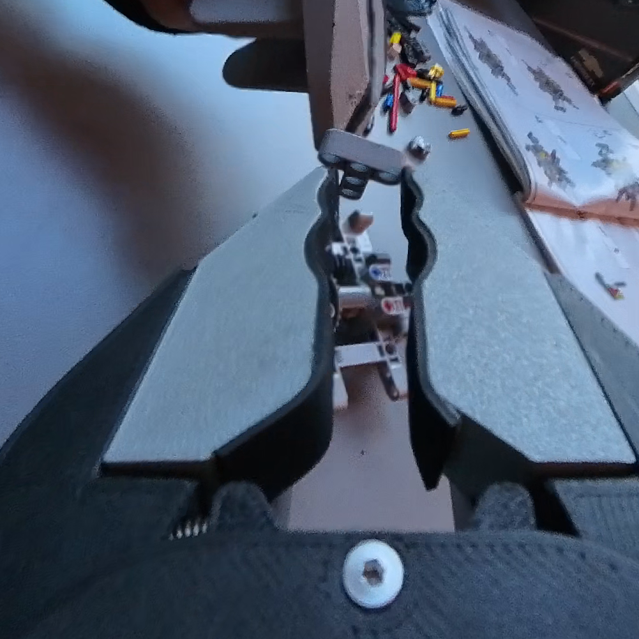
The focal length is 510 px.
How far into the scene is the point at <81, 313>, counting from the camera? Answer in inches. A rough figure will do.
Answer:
About 7 in
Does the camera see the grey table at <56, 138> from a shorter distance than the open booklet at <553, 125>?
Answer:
Yes
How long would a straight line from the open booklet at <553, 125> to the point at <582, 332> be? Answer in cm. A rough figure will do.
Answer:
About 42 cm
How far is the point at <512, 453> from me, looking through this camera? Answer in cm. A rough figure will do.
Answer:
About 7 cm
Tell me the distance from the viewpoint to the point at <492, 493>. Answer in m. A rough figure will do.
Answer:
About 0.06 m
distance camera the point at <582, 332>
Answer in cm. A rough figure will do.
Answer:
About 8 cm
